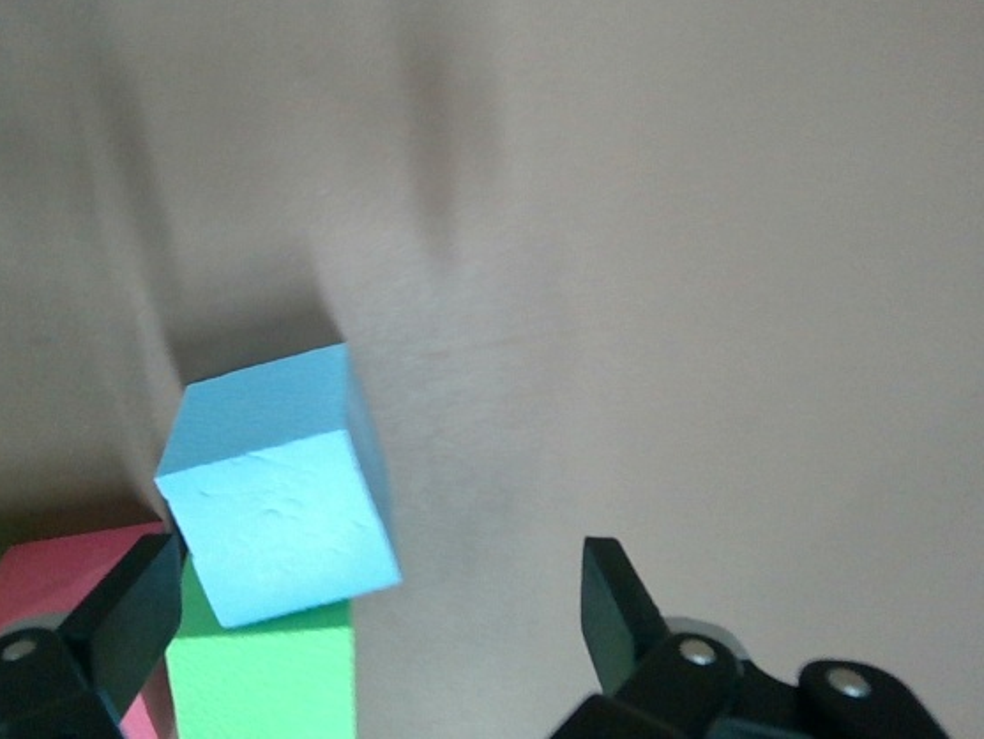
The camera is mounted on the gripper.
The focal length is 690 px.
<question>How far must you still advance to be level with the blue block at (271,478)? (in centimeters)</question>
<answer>1.9 centimeters</answer>
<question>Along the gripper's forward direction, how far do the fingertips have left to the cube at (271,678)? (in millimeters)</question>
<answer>26 millimeters</answer>
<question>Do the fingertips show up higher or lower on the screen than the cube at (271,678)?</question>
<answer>Higher</answer>
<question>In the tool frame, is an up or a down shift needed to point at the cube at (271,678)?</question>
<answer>Down</answer>
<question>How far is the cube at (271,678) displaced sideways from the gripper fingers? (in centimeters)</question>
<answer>Left by 3.3 centimeters</answer>
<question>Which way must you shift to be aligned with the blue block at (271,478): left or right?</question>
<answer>Left</answer>
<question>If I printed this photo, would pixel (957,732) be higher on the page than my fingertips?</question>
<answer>No</answer>
